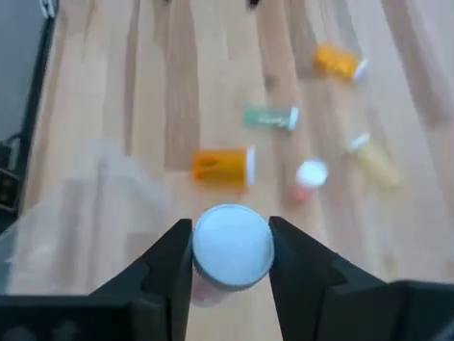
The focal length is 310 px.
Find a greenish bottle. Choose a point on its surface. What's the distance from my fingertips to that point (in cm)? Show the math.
Where the fingertips would meet: at (224, 228), depth ≈ 10.9 cm
Greenish bottle: at (270, 118), depth ≈ 39.5 cm
Ahead = object depth - fingertip depth = 39.5 - 10.9 = 28.6 cm
Right of the fingertips ≈ 8.6 cm
Down from the fingertips ≈ -9.0 cm
Distance = √(ahead² + right² + down²) = √(28.6² + 8.6² + (-9.0)²) = 31.2 cm
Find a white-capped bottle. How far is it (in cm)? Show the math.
Location: (234, 247)
Edge pixels: (232, 204), (232, 292)
Apparent span = 292 - 204 = 88 px
True span ≈ 2.7 cm
Distance from the camera = focal length · true span / apparent span = 310 · 2.7 / 88 = 9.5 cm
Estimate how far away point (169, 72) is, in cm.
44.5
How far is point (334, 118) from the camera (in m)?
0.385
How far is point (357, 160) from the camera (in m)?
0.362
